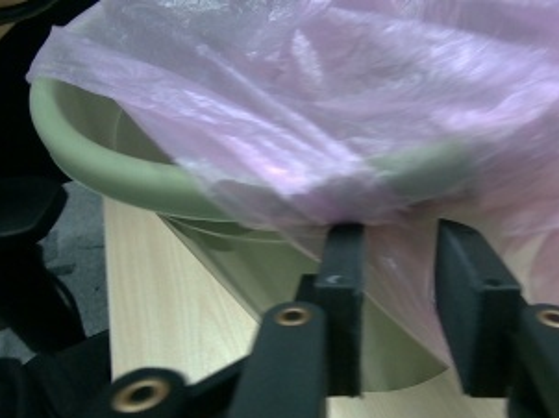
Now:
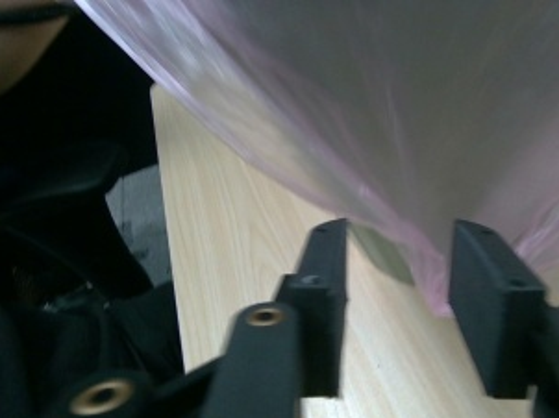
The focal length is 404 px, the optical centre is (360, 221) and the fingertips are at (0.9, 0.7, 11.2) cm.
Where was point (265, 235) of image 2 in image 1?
[216, 315]
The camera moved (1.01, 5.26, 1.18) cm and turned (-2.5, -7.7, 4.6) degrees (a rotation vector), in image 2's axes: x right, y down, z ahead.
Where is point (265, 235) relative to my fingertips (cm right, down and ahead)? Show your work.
Same point in image 1: (216, 315)
Lens distortion: small
Without the rotation = (216, 315) rotated by (2.5, 7.7, -4.6) degrees = (283, 302)
Parallax in y = 302 − 235 = 67 px
Pixels from centre = 302 − 221 = 81 px
Depth = (focal length × move down − pixels from centre × move ahead) / parallax = (404 × 5.26 − 81 × 1.18) / 67 = (2125.04 − 95.58) / 67 = 2029.46 / 67 = 30.3 cm
Right of the camera = (x − centre x) × depth / focal length = (265 − 360) × 30.3 / 404 = -7.1 cm
Down from the camera = (y − centre y) × depth / focal length = (235 − 221) × 30.3 / 404 = 1.1 cm
Offset = (right, down, depth) − fingertips = (-7.1, 1.1, 30.3) − (0.9, 0.7, 11.2) = (-8.0, 0.4, 19.1) cm
Would closing now pinch that exact spot? no
